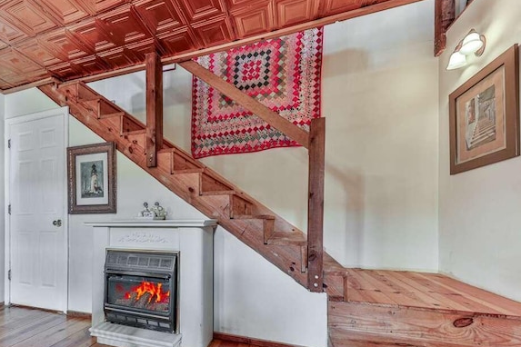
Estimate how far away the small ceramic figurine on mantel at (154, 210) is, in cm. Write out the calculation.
Edges: (138, 213), (166, 216)
Physical span: about 24.5 cm
Span in the image = sqrt((166 - 138)^2 + (216 - 213)^2) = 28 px
Focal length: about 230 px
Distance from the camera = focal length * physical span / span in the image = 230 * 24.5 / 28 = 201.2 cm
